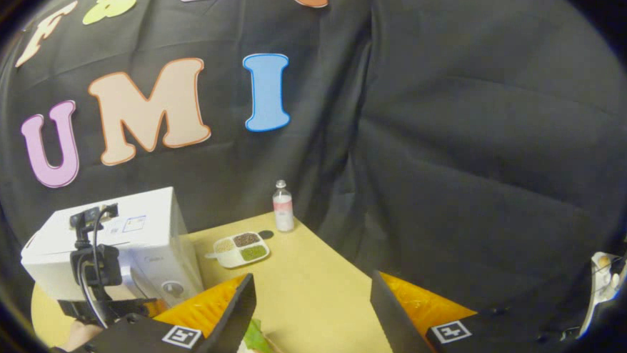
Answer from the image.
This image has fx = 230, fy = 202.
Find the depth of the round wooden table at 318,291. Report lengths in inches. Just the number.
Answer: 19.3
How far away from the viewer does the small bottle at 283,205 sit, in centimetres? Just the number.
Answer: 71.3
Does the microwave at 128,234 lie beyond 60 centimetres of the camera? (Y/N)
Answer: N
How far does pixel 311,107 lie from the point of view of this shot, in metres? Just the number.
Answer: 0.809
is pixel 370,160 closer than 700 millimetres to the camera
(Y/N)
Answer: N
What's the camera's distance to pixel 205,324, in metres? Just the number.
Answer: 0.074
